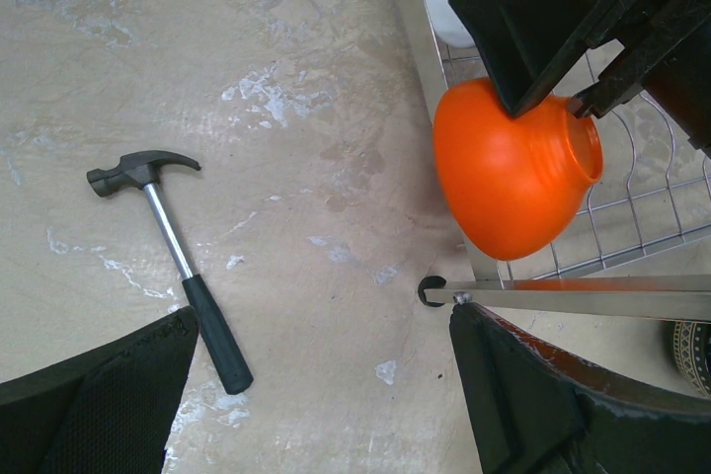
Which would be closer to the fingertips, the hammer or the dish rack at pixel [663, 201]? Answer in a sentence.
Pretty sure it's the hammer.

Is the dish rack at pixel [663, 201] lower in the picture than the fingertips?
No.

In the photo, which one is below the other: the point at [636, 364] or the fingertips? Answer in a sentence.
In the photo, the point at [636, 364] is below the fingertips.

